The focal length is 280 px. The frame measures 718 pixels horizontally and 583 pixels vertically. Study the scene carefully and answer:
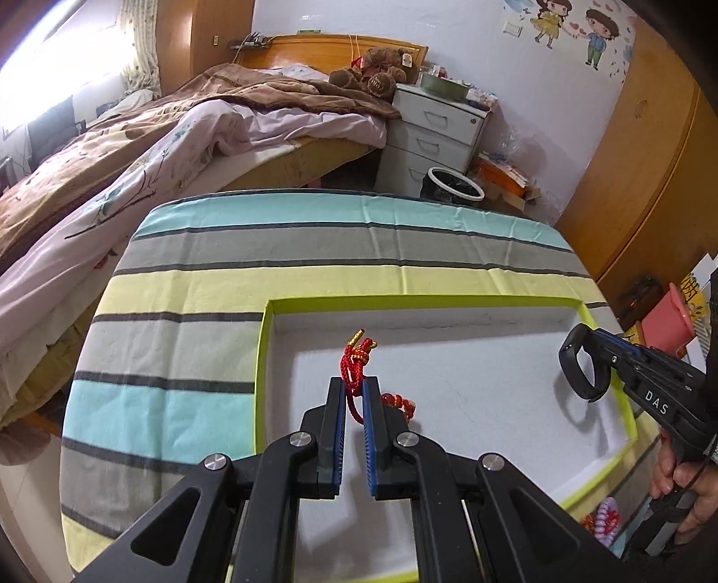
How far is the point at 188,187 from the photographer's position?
47.6 centimetres

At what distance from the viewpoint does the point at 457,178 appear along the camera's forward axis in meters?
1.01

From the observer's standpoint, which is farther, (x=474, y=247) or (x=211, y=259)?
(x=474, y=247)

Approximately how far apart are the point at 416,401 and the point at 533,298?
0.430ft

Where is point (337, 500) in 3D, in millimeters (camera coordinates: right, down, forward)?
(-10, 97, 120)

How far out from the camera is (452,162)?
1.01 meters

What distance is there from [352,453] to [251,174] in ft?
2.28

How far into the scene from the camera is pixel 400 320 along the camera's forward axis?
0.18m

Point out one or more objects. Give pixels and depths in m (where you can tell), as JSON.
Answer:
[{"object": "bin", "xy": [451, 189]}, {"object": "striped cloth", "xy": [313, 250], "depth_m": 0.228}, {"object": "purple hair tie", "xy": [603, 522]}, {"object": "bed", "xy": [142, 144]}, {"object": "red cord bracelet", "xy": [355, 364]}, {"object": "white nightstand", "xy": [430, 130], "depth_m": 0.944}]

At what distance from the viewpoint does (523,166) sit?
45.71 inches

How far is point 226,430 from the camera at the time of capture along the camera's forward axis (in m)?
0.13

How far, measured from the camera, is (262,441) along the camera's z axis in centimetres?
11.0

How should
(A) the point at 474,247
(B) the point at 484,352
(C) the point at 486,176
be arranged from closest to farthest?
(B) the point at 484,352 < (A) the point at 474,247 < (C) the point at 486,176

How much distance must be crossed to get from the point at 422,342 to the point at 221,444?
0.468 feet

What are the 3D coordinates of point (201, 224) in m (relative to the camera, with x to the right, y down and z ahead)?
(-0.151, -0.087, 0.229)

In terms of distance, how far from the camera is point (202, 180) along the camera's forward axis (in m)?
0.51

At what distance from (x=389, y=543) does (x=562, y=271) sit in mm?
356

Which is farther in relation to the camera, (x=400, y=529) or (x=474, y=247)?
(x=474, y=247)
